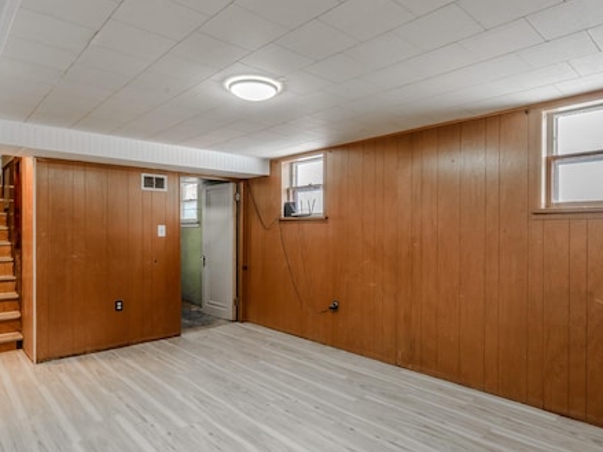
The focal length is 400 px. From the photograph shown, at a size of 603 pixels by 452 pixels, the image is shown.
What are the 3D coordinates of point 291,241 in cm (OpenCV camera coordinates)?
(-12, 20, 532)

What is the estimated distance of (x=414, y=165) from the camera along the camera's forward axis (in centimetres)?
396

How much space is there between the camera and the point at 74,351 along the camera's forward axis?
4.56 m

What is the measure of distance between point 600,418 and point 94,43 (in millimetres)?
4090

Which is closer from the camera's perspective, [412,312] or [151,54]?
[151,54]

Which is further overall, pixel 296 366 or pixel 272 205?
pixel 272 205

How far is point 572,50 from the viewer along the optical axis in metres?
2.21

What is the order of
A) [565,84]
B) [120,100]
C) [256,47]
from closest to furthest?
[256,47] → [565,84] → [120,100]

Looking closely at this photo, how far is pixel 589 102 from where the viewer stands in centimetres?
286

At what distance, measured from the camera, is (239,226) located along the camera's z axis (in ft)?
20.0

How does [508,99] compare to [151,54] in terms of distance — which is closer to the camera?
[151,54]

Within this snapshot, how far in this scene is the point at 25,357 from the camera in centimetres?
450

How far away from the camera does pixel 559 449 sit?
8.24 ft

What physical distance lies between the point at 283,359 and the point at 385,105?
9.22ft

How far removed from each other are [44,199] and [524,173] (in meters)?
4.70

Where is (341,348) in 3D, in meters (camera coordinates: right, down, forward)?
(0.47, 1.43, 4.68)

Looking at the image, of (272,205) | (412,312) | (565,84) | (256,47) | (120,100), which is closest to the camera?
(256,47)

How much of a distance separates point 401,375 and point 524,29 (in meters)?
3.09

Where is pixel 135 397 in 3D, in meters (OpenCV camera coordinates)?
(-1.37, 1.42, 3.40)

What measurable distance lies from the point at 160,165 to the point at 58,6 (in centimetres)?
309

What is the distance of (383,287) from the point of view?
4.24 metres

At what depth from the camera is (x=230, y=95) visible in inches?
120

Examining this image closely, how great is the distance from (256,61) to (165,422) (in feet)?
8.45
